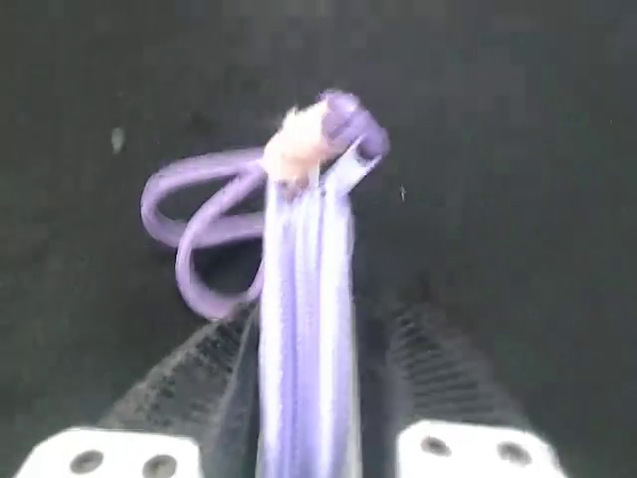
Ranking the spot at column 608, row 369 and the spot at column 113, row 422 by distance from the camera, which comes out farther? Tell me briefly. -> The spot at column 608, row 369 is farther.
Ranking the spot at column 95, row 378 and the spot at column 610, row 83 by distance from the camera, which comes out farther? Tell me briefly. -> The spot at column 610, row 83 is farther.
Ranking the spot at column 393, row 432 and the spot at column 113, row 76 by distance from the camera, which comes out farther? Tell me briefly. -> The spot at column 113, row 76 is farther.
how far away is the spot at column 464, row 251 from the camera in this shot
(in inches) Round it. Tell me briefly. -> I'd estimate 9 in.
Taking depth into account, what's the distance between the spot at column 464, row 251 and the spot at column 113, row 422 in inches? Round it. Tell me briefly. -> Somewhere around 7 in.
